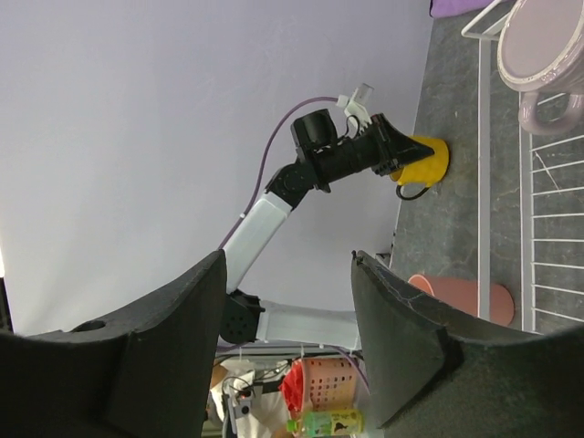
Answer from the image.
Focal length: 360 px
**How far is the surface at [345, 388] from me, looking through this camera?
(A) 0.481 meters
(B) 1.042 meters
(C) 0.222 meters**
(B) 1.042 meters

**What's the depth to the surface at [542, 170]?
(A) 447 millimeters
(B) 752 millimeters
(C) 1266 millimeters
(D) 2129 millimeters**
(A) 447 millimeters

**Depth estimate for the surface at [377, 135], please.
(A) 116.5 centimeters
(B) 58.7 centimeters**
(B) 58.7 centimeters

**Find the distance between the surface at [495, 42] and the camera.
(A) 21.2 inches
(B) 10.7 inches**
(A) 21.2 inches

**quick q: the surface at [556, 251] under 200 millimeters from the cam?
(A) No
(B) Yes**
(A) No

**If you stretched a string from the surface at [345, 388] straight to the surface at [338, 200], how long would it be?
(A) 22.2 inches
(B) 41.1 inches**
(A) 22.2 inches

